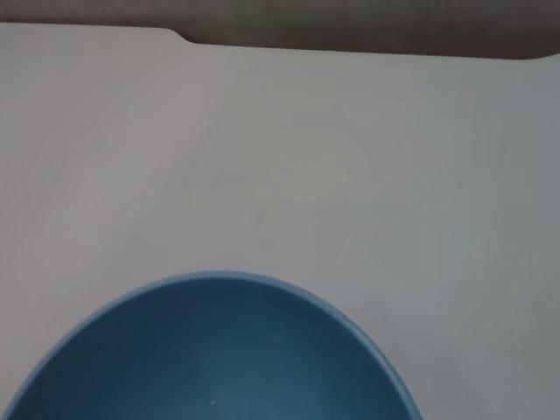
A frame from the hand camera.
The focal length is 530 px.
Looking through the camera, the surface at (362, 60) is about 478 mm away.
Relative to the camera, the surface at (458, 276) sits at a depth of 323 mm.
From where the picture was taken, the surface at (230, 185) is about 405 mm away.
